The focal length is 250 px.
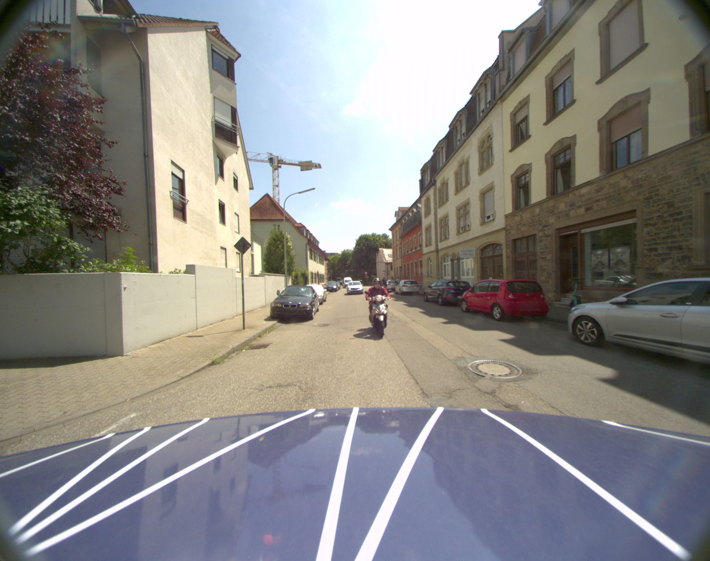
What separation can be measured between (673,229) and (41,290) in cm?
1504

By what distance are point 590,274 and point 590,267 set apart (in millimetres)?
290

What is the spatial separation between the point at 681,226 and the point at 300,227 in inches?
1324

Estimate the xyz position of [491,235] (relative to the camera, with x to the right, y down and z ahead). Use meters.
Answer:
(8.31, -2.92, 15.36)

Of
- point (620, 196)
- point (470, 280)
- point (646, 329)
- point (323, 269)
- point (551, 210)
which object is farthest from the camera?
point (323, 269)

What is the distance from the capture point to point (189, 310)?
7366 mm

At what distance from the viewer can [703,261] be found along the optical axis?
20.9 ft

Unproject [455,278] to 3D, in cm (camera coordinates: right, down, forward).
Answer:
(862, -45, 2161)

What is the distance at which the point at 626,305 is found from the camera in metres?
4.66

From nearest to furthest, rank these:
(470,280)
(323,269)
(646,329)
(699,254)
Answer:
(646,329) < (699,254) < (470,280) < (323,269)

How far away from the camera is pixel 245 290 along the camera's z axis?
11696mm

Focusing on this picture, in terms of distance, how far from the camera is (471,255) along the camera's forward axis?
57.0 ft

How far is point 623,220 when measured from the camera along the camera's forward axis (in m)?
8.26

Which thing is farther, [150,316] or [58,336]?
[150,316]

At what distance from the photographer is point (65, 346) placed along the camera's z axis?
489 centimetres

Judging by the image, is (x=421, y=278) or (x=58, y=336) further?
(x=421, y=278)

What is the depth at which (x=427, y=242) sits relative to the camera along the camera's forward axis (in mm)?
27896

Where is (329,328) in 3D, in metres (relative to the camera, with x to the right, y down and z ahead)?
(-0.98, 1.62, 8.89)

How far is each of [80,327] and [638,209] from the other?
14758 millimetres

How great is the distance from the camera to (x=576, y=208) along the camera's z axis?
32.0 feet

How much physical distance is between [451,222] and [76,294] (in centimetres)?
2219

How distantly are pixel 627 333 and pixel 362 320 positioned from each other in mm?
7565
